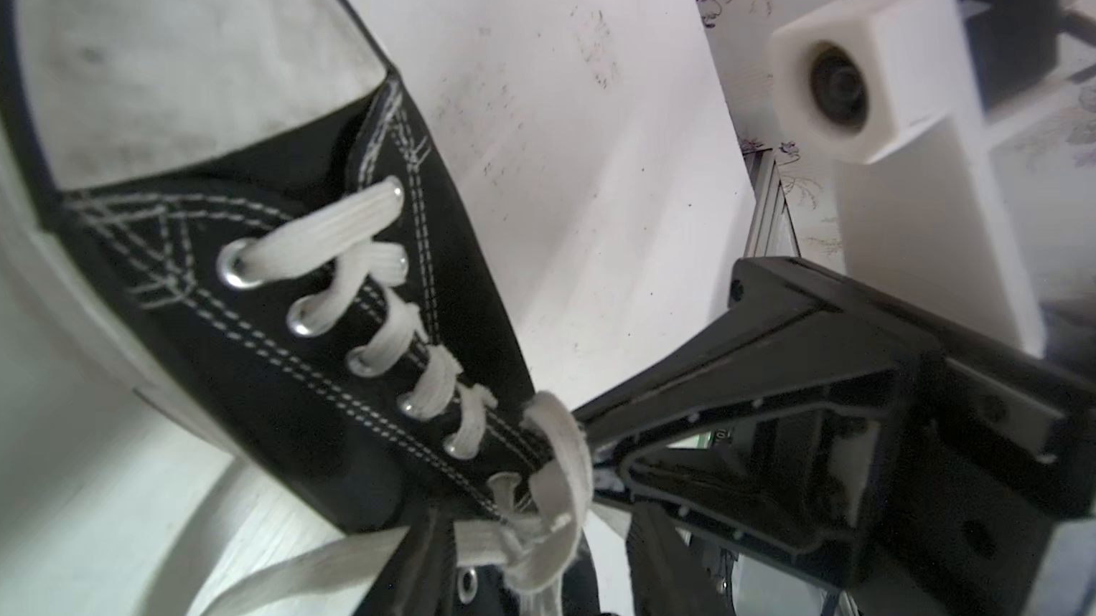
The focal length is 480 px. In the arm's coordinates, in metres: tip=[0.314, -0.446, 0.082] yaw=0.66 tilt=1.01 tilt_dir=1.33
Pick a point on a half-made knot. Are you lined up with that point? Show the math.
Half-made knot: pixel (555, 503)
Spot straight below the gripper: (412, 478)
Error right in the image ≈ 0.024 m
Error up in the image ≈ -0.006 m
Image right, in the arm's axes = (cos(yaw), sin(yaw)) = (cos(0.66), sin(0.66)) = (0.790, 0.613)
Image up, in the arm's axes = (-sin(yaw), cos(yaw)) = (-0.613, 0.790)
Move = error right × image right + error up × image up = 0.024 × (0.790, 0.613) + (-0.006) × (-0.613, 0.790) = (0.023, 0.010) m
New position = tip + move = (0.314, -0.446) + (0.023, 0.010) = (0.337, -0.436) m
Distance to move = √(0.023² + 0.010²) = 0.025 m
Lined up (within 0.02 m)? 0.025 ≥ 0.02, so no
